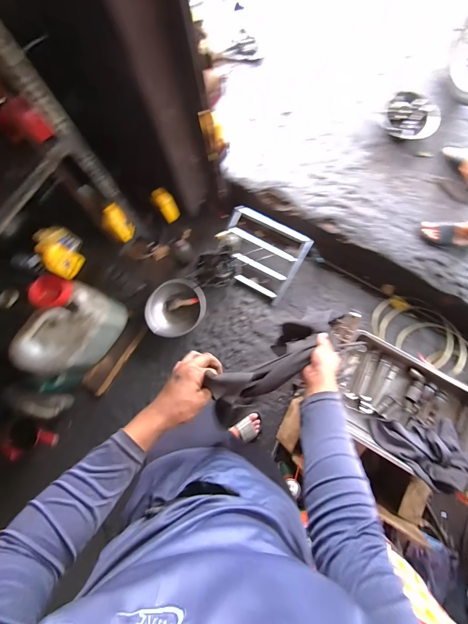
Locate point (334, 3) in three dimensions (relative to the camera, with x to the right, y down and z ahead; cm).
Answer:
(59.6, -182.6, 163.3)

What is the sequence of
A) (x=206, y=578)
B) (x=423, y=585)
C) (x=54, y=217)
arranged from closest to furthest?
(x=206, y=578), (x=423, y=585), (x=54, y=217)

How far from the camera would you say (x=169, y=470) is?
0.492 m

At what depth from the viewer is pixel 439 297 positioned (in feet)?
4.643

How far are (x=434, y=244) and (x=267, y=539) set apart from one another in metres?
1.457

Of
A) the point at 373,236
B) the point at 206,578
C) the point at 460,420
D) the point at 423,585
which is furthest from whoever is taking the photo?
the point at 373,236

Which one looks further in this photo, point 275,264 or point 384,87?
point 384,87

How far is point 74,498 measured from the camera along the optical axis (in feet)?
1.128

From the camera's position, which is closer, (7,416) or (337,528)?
(337,528)

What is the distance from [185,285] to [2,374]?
0.918m

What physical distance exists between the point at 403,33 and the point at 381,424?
83.96 inches

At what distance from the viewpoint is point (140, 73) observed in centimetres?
80.1

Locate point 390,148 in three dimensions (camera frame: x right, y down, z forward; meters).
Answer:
(0.802, -0.841, 1.415)

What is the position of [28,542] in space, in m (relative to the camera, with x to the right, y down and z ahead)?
(-0.232, 0.260, 0.311)

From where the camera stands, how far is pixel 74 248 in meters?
1.293

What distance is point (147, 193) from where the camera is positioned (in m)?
1.316

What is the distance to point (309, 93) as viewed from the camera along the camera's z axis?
1524mm

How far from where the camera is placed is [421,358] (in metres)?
1.317

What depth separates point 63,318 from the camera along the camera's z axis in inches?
40.23

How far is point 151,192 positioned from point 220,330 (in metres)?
0.746

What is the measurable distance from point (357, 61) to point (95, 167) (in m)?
1.704

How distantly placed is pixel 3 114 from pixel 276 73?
1.445m
